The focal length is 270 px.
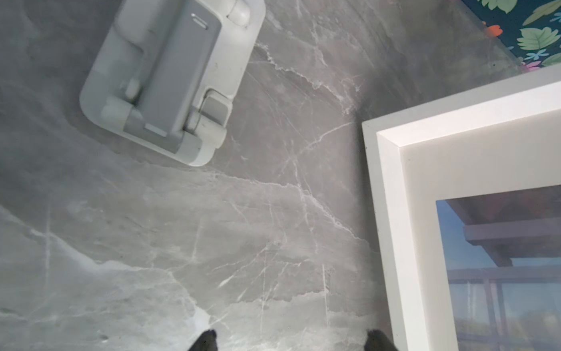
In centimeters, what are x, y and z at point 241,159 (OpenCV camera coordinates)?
(-2.5, -0.9, 17.9)

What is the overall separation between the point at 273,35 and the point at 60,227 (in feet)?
0.536

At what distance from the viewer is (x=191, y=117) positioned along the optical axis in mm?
146

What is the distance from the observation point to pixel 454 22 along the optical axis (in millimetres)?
324

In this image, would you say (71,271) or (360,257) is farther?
(360,257)

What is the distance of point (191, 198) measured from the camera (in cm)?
16.4

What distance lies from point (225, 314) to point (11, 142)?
0.137 metres

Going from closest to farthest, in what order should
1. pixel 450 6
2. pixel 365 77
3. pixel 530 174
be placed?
pixel 530 174, pixel 365 77, pixel 450 6

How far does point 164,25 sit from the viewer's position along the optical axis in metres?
0.144

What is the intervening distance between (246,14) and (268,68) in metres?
0.035

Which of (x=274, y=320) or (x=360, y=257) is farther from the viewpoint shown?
(x=360, y=257)

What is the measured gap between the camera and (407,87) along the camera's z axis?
272mm

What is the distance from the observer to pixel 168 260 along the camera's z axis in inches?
6.17

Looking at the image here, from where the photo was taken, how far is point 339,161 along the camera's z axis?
22.2 cm

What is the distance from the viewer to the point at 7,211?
4.92 inches

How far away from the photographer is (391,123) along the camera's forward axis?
8.59 inches

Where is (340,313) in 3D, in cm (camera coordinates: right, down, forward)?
(5.2, 11.2, 22.1)

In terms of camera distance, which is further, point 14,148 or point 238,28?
point 238,28

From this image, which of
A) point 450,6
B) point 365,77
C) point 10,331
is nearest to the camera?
point 10,331

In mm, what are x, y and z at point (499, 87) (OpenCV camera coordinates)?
(149, -55, 177)

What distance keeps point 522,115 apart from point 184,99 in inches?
8.89

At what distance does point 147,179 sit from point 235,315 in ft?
0.321

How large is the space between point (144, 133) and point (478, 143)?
0.232 metres
